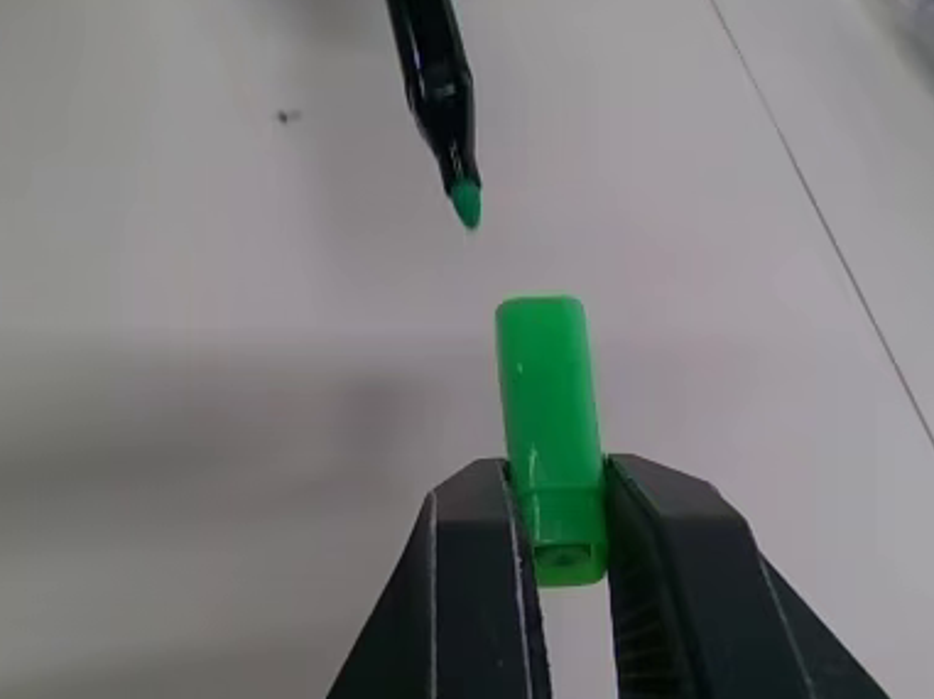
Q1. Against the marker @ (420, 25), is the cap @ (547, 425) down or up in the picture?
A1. down

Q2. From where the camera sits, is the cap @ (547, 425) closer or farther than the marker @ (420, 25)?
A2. closer

